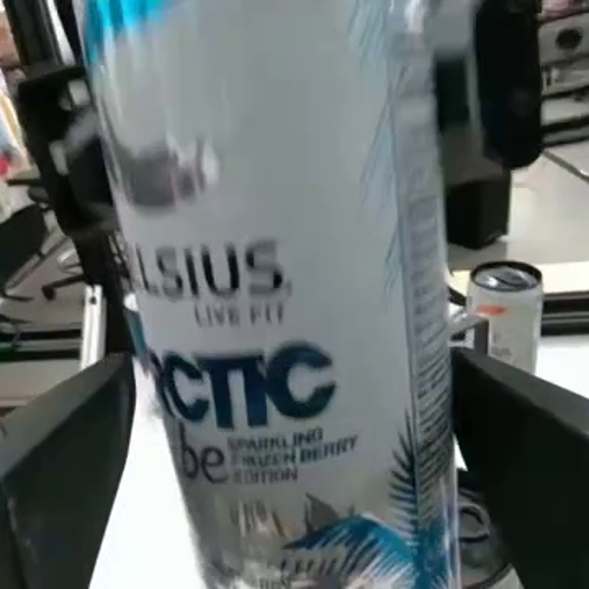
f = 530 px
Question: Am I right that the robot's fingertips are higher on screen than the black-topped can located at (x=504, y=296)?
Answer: no

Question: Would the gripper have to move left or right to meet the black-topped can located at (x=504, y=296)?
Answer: right

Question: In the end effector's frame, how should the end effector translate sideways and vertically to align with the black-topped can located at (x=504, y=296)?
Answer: 19.9 centimeters to the right / 9.6 centimeters down

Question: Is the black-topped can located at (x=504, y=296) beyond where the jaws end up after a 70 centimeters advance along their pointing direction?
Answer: no

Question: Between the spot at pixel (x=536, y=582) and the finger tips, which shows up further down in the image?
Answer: the spot at pixel (x=536, y=582)

